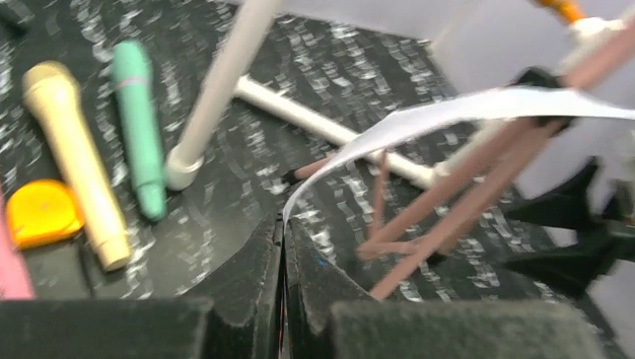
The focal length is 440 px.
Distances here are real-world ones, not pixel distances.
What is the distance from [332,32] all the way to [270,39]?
16.6cm

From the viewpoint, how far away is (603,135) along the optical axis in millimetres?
774

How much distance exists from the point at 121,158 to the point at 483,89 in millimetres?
771

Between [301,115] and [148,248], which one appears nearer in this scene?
[148,248]

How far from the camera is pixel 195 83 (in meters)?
0.597

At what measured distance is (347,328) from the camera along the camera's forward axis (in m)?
0.034

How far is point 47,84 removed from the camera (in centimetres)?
43.1

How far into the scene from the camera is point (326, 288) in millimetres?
86

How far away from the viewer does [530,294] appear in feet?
2.265

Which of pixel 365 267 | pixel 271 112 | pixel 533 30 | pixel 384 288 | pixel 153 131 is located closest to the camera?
pixel 384 288

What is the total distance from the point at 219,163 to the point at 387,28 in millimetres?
608

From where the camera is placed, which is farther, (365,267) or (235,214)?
(365,267)

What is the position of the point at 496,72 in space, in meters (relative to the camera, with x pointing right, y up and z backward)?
(0.373, 0.224, -0.936)

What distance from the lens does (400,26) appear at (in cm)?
98.7

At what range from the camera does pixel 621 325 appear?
2.497ft

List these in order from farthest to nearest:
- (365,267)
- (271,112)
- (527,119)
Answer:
1. (271,112)
2. (365,267)
3. (527,119)

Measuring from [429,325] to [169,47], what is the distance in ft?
2.147

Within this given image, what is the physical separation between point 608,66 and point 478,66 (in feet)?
2.222

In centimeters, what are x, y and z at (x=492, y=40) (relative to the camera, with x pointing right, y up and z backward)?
(36.6, 29.3, -93.7)

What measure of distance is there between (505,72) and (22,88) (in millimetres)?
855

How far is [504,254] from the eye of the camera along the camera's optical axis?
71.6 centimetres

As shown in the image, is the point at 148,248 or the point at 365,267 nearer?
the point at 148,248

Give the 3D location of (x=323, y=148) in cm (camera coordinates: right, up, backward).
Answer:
(0.7, 4.6, -64.9)
